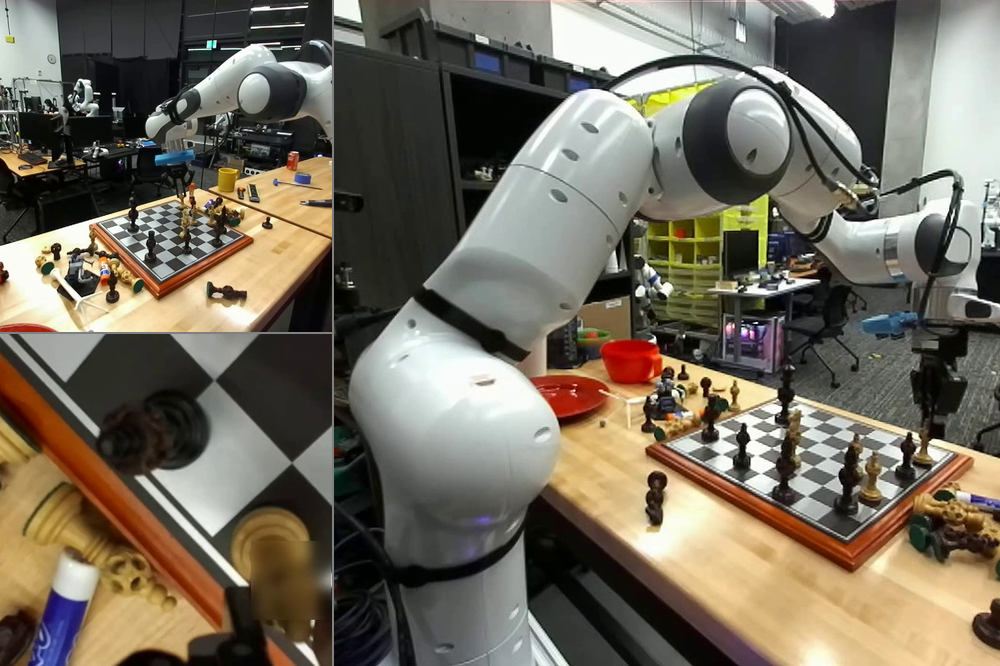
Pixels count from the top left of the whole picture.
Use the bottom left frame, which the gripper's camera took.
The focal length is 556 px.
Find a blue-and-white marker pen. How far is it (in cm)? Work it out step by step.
Pixel: (56, 637)
Opposite edges: (32, 650), (69, 662)
Span in the image = √((69 - 32)² + (662 - 650)²) = 39 px
Real span ≈ 1.7 cm
Depth = focal length × real span / span in the image = 556 × 1.7 / 39 = 24.2 cm
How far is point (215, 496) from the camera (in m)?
0.20
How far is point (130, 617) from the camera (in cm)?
25.0
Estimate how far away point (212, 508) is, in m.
0.21
